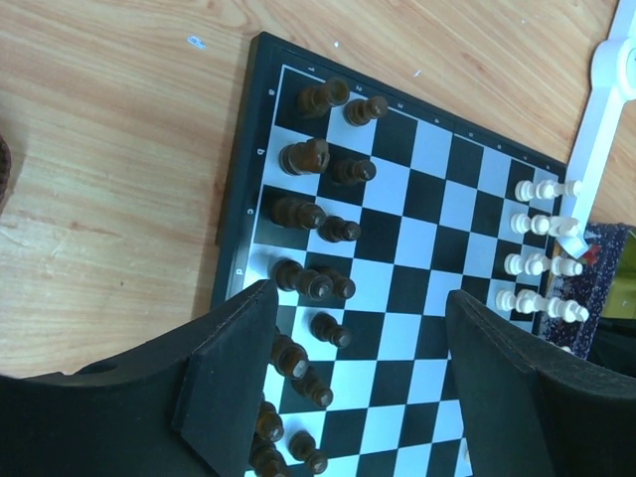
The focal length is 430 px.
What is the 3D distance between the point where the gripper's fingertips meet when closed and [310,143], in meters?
0.089

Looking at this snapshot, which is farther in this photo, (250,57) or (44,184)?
(250,57)

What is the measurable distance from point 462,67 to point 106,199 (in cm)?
25.2

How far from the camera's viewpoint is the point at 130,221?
21.9 cm

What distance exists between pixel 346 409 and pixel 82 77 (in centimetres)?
22.7

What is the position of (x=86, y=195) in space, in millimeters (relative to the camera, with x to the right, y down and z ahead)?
(-106, -20, 209)

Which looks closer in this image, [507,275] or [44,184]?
[44,184]

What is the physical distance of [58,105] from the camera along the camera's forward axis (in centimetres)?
20.1

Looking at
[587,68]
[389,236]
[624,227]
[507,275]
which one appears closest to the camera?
[389,236]

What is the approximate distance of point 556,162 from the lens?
0.343 metres

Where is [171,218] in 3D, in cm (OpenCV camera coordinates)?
(-7.4, -1.0, 22.7)

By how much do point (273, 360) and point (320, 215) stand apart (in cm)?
8.0

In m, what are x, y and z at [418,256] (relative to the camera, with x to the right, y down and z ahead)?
(0.068, 0.012, 0.283)

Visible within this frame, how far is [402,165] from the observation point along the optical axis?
0.271 metres

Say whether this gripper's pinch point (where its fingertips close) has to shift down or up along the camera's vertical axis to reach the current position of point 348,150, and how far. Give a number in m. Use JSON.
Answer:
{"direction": "up", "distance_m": 0.071}

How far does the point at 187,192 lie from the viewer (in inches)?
9.03

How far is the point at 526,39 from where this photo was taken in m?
0.337

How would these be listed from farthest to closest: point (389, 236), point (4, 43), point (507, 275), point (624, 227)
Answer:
point (624, 227) → point (507, 275) → point (389, 236) → point (4, 43)

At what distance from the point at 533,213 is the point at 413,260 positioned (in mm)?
130

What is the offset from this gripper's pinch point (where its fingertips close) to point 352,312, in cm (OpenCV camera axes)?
(0.7, 2.5, 11.4)

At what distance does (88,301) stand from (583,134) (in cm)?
40.6

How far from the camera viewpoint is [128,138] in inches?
8.46

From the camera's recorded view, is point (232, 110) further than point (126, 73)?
Yes

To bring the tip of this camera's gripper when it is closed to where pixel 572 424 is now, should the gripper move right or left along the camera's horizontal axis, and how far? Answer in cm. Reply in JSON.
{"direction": "right", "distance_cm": 2.0}

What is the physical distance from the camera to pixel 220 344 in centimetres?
9.4

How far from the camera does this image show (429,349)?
0.294 metres

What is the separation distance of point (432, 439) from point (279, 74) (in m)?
0.267
